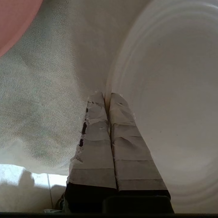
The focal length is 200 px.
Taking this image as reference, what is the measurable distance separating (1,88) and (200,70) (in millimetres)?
166

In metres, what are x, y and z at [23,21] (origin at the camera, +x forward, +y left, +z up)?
(0.122, 0.055, 0.056)

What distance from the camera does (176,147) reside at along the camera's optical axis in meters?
0.185

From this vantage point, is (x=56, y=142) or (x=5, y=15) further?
(x=56, y=142)

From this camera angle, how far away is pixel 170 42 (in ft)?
0.546

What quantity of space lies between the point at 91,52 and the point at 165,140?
101 mm

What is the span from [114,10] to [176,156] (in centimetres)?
13.8

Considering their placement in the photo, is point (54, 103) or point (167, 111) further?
point (167, 111)

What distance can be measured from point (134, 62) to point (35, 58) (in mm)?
75

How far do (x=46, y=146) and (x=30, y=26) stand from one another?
94mm

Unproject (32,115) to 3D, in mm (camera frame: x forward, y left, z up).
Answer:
(150, 60, -5)

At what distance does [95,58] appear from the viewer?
0.156 metres

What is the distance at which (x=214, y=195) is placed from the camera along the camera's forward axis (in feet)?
0.622

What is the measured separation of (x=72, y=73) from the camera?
0.151 metres

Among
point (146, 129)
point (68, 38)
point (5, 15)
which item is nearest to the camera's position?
point (5, 15)

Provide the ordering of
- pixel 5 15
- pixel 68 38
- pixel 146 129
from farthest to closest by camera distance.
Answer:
pixel 146 129
pixel 68 38
pixel 5 15

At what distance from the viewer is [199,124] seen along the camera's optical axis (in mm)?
191

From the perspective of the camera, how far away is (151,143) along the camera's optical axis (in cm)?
17.4

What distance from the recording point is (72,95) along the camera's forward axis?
0.511ft

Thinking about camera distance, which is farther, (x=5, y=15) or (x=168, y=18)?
(x=168, y=18)

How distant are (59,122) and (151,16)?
0.355 ft

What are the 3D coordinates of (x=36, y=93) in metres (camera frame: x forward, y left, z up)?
(0.148, 0.056, 0.012)

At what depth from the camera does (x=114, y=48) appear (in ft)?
0.535
